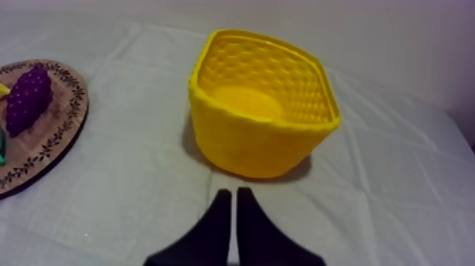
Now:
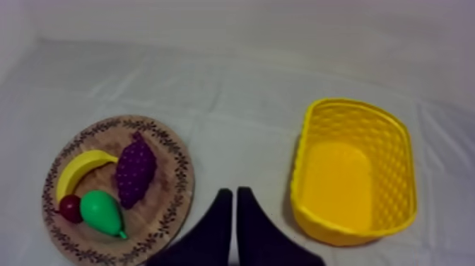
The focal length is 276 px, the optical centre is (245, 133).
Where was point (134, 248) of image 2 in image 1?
[9, 173]
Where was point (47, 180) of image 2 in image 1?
out of view
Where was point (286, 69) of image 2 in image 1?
[195, 36]
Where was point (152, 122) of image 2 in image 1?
[56, 64]
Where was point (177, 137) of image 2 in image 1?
[77, 75]
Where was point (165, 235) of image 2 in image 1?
[45, 159]
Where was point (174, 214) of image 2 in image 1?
[60, 137]
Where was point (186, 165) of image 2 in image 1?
[82, 96]
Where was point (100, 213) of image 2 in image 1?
out of view
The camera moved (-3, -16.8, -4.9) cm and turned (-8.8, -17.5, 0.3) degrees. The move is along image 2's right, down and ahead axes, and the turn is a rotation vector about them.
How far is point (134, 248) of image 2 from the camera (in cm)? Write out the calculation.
In image 1: (9, 173)
Lens distortion: too large to triangulate
Estimated depth ≈ 36.8 cm
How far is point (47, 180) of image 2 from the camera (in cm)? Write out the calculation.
In image 1: out of view, so can't triangulate
Estimated depth ≈ 43.0 cm
